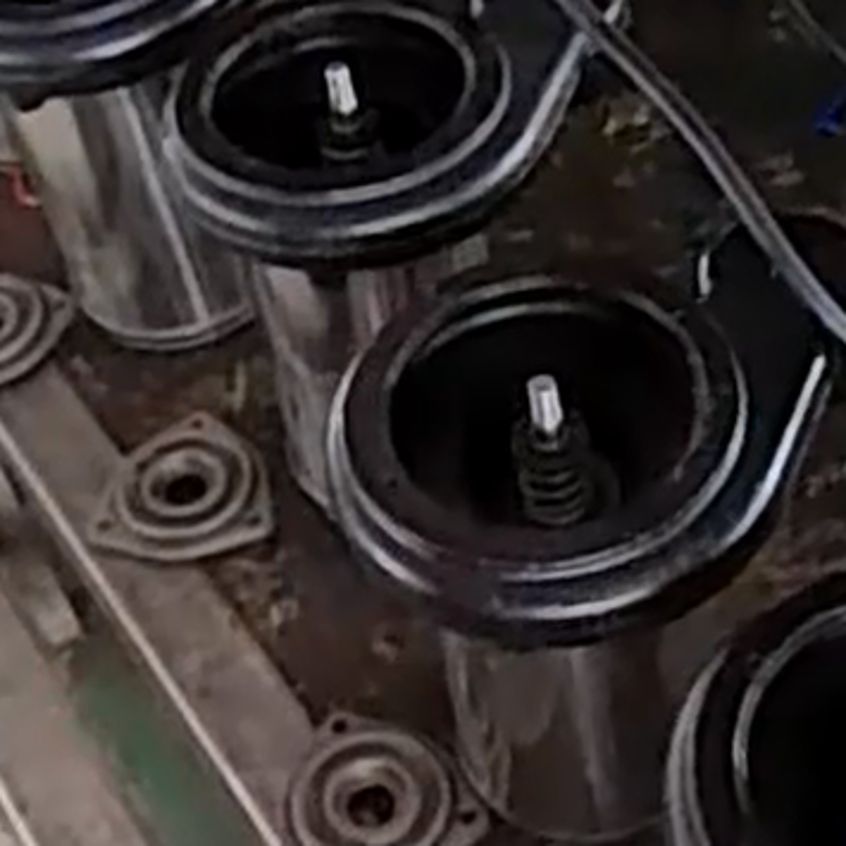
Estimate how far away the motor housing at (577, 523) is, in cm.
56.5
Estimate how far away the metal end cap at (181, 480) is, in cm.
71.8
